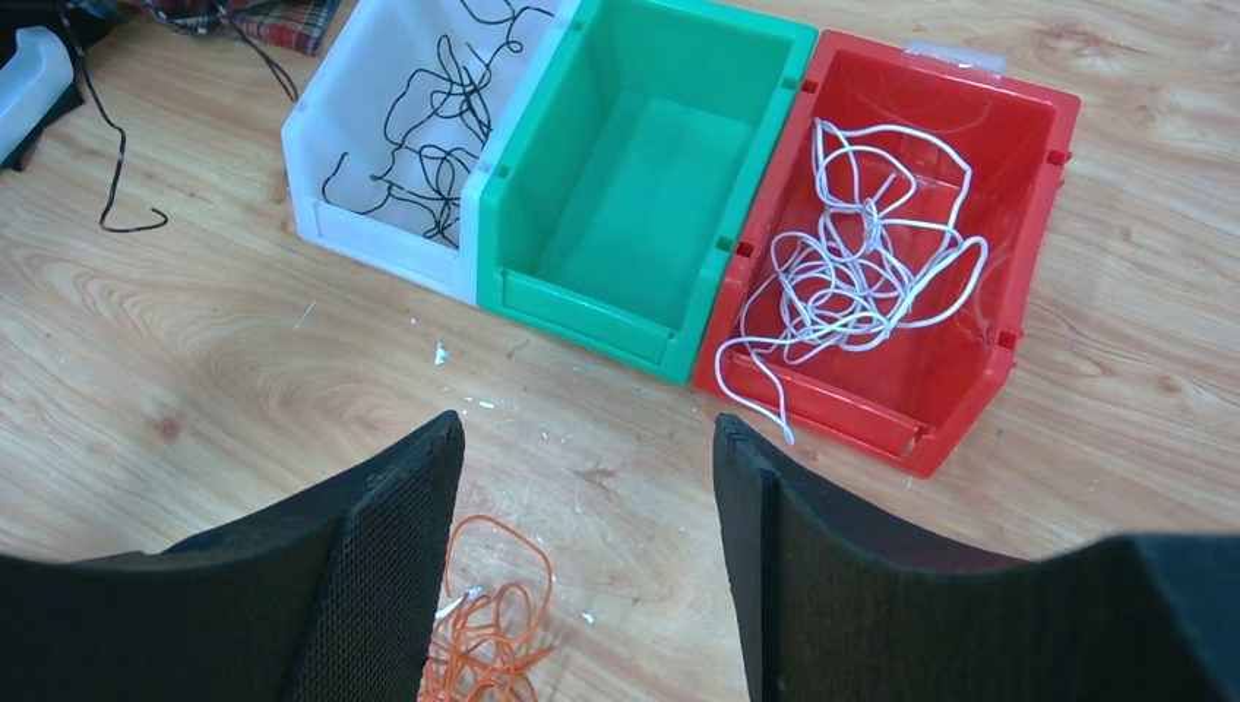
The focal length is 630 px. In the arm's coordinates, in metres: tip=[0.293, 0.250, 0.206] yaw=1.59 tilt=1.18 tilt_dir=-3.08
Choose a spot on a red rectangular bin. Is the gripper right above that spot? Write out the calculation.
Red rectangular bin: pixel (1000, 127)
Where the gripper would land: (645, 494)
Error right in the picture: about 0.177 m
Error up in the picture: about 0.164 m
Picture right, in the arm's axes = (cos(yaw), sin(yaw)) = (cos(1.59), sin(1.59)) = (-0.019, 1.000)
Picture up, in the arm's axes = (-sin(yaw), cos(yaw)) = (-1.000, -0.019)
Move = error right * picture right + error up * picture up = 0.177 * (-0.019, 1.000) + 0.164 * (-1.000, -0.019) = (-0.167, 0.174) m
Goal = tip + move = (0.293, 0.250) + (-0.167, 0.174) = (0.126, 0.424) m
Length of the move = sqrt((-0.167)^2 + 0.174^2) = 0.241 m
Lined up (within 0.02 m)? 0.241 >= 0.02, so no
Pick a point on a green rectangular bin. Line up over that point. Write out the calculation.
Green rectangular bin: pixel (613, 204)
Where the gripper would land: (645, 494)
Error right in the picture: about -0.016 m
Error up in the picture: about 0.169 m
Picture right, in the arm's axes = (cos(yaw), sin(yaw)) = (cos(1.59), sin(1.59)) = (-0.019, 1.000)
Picture up, in the arm's axes = (-sin(yaw), cos(yaw)) = (-1.000, -0.019)
Move = error right * picture right + error up * picture up = -0.016 * (-0.019, 1.000) + 0.169 * (-1.000, -0.019) = (-0.169, -0.019) m
Goal = tip + move = (0.293, 0.250) + (-0.169, -0.019) = (0.124, 0.231) m
Length of the move = sqrt((-0.169)^2 + (-0.019)^2) = 0.170 m
Already lined up (within 0.02 m)? 0.170 >= 0.02, so no
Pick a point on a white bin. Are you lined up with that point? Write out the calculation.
White bin: pixel (402, 79)
Where the gripper would land: (645, 494)
Error right in the picture: about -0.140 m
Error up in the picture: about 0.245 m
Picture right, in the arm's axes = (cos(yaw), sin(yaw)) = (cos(1.59), sin(1.59)) = (-0.019, 1.000)
Picture up, in the arm's axes = (-sin(yaw), cos(yaw)) = (-1.000, -0.019)
Move = error right * picture right + error up * picture up = -0.140 * (-0.019, 1.000) + 0.245 * (-1.000, -0.019) = (-0.242, -0.145) m
Goal = tip + move = (0.293, 0.250) + (-0.242, -0.145) = (0.051, 0.105) m
Length of the move = sqrt((-0.242)^2 + (-0.145)^2) = 0.282 m
Lined up (within 0.02 m)? 0.282 >= 0.02, so no
